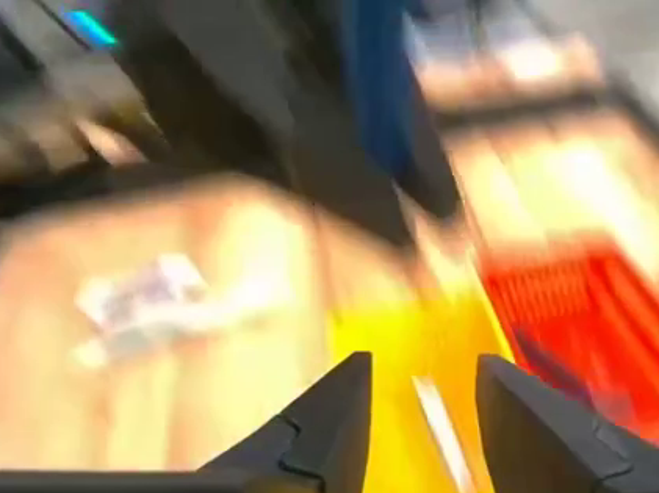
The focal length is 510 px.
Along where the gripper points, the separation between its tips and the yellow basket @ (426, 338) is 24.9 centimeters.
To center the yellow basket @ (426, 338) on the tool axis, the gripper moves 1.9 centimeters to the right and 11.7 centimeters down.
